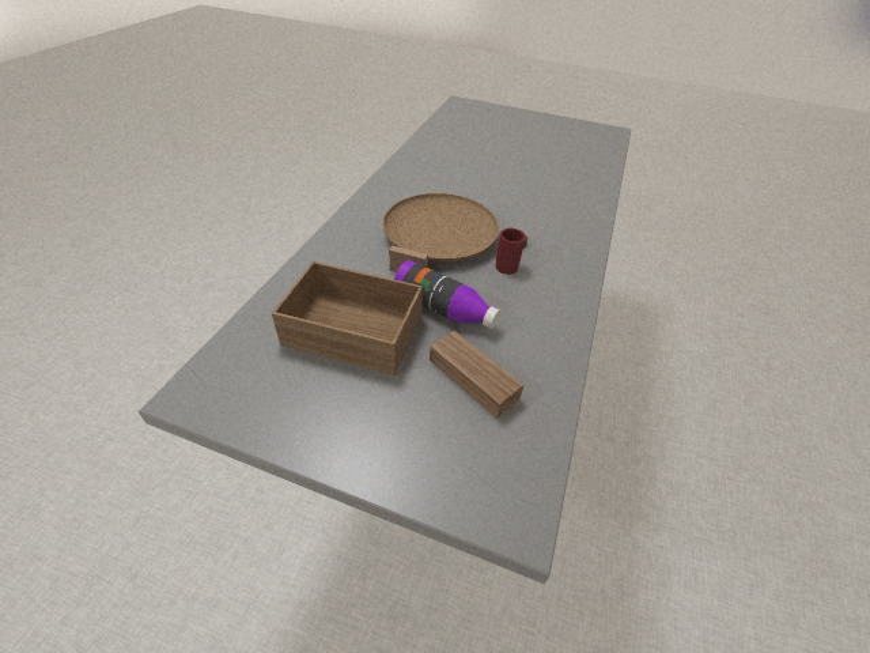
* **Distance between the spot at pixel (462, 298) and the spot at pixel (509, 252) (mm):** 148 mm
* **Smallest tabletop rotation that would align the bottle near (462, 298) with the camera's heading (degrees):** 60°
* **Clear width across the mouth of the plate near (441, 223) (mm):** 208 mm
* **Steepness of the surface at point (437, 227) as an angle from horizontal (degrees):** 0°
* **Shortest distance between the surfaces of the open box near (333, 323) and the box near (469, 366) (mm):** 37 mm
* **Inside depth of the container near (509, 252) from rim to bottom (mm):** 62 mm
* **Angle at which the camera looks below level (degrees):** 46°
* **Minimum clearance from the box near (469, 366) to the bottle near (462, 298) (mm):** 30 mm
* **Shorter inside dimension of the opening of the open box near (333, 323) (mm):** 112 mm
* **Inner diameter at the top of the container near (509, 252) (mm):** 35 mm
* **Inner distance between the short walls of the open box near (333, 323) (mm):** 166 mm
